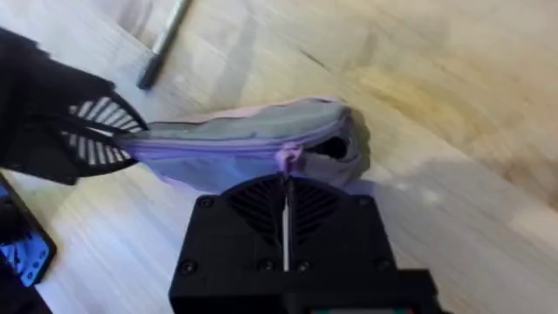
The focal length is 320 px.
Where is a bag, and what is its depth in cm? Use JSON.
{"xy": [215, 149], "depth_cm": 23.0}
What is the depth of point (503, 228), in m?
0.243
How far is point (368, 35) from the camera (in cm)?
28.5
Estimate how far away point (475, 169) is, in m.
0.251
